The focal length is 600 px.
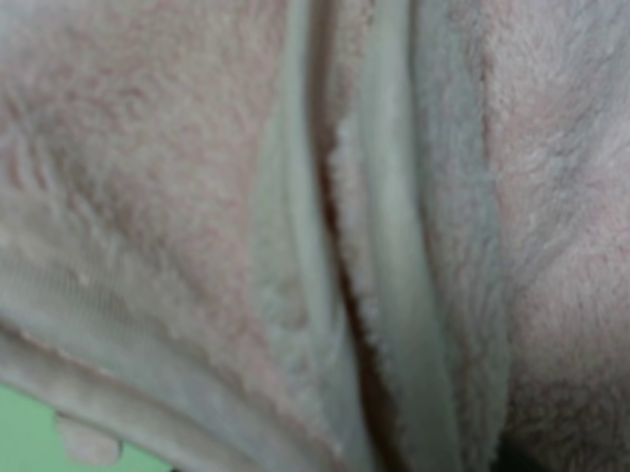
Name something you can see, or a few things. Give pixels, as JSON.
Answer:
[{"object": "stacked hems", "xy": [394, 296]}]

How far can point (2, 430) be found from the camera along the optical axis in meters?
0.17
